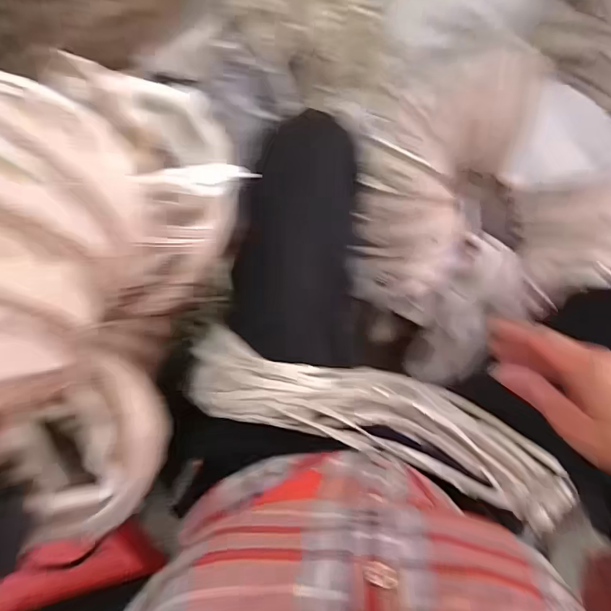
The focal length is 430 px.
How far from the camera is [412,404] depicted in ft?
1.485

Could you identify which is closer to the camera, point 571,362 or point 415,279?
point 571,362

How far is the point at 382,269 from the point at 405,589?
0.427 m

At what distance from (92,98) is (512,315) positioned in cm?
53.7

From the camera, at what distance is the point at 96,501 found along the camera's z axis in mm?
300

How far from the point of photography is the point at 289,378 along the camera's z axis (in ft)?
1.425

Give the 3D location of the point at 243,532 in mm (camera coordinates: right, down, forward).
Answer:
(-34, 123, 236)

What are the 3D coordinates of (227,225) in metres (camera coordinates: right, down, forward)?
(-0.072, -0.074, 0.401)

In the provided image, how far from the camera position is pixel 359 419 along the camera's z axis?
1.344ft

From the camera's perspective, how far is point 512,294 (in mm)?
596

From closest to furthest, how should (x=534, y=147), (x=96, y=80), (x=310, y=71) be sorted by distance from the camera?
(x=96, y=80) → (x=534, y=147) → (x=310, y=71)

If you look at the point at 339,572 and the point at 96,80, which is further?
the point at 96,80

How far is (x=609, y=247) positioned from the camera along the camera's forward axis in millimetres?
621

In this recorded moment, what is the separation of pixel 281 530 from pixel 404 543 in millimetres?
66

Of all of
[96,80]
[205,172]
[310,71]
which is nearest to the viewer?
[96,80]

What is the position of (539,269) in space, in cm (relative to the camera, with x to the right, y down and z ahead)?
(32.8, -5.0, 60.8)

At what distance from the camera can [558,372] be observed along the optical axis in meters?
0.299

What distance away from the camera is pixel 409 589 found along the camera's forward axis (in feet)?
0.679

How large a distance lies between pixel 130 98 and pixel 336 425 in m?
0.314

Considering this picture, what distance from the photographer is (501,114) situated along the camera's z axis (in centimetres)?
60.7

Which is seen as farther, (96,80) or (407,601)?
(96,80)

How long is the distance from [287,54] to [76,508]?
68.5cm
